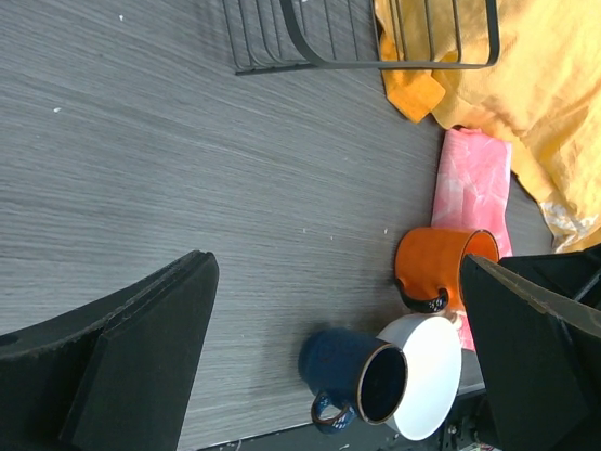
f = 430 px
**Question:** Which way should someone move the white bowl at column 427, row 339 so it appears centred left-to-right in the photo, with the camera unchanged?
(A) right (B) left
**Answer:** (B)

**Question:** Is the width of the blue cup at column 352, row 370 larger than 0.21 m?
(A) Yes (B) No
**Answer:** (B)

